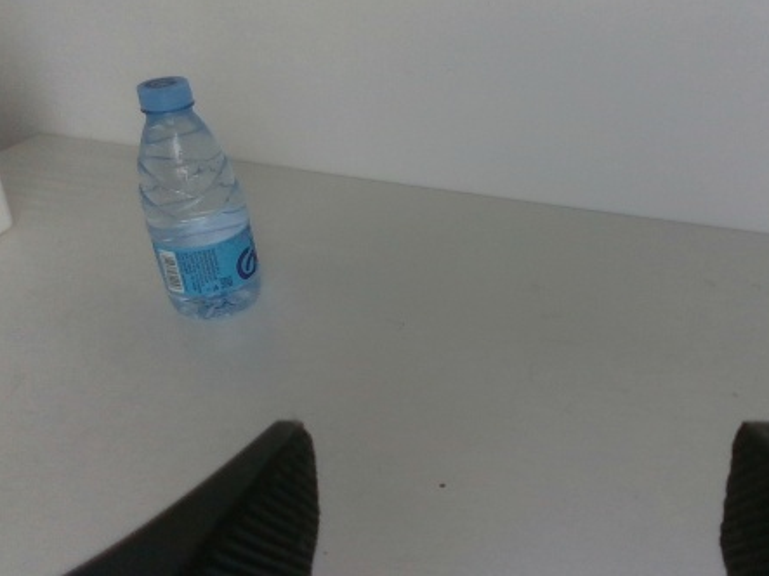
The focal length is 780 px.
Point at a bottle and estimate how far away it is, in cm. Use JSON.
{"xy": [191, 195], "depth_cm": 51.8}
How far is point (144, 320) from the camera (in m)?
0.570
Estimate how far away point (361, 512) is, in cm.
40.4
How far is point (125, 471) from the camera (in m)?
0.434
